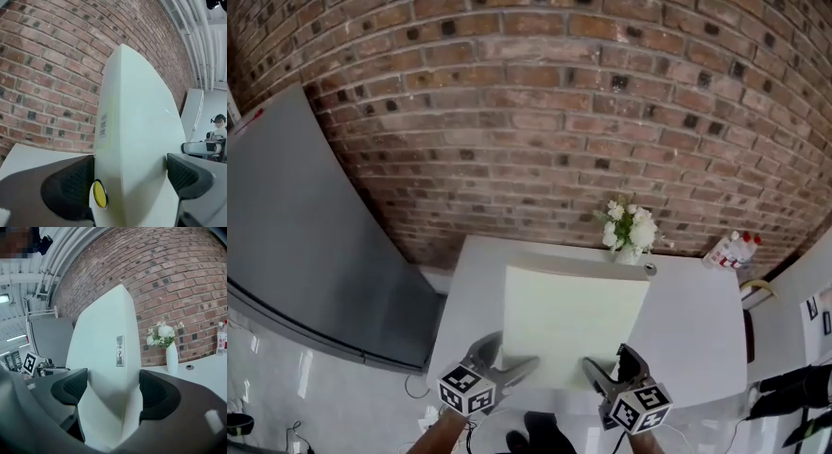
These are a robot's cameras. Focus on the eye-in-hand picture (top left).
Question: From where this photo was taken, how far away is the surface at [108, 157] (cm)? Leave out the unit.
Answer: 7.4

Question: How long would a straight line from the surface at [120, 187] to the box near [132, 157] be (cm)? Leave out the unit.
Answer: 2.7

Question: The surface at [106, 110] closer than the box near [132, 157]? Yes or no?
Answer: no

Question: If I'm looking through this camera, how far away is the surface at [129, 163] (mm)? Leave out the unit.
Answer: 66

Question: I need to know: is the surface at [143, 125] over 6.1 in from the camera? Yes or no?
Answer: no

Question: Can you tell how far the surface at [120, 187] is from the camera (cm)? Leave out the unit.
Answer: 5.6

